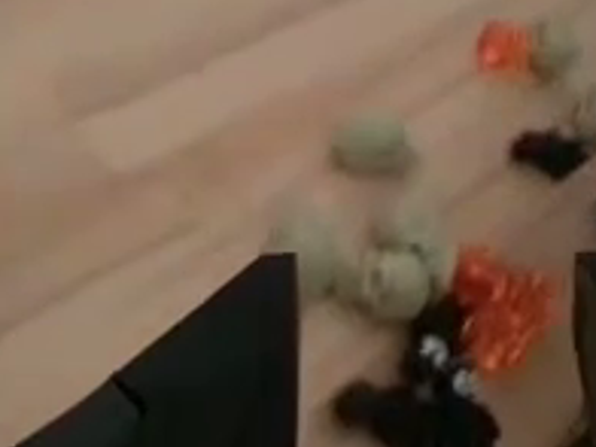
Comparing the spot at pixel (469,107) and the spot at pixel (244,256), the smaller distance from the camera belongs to the spot at pixel (244,256).
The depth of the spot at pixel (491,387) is 33.1 centimetres.
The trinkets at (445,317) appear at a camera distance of 32.7 centimetres.
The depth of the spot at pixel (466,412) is 30.9 centimetres.
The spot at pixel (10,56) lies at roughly 31.8 centimetres from the camera.
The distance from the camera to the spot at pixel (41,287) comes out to 28.3 centimetres.
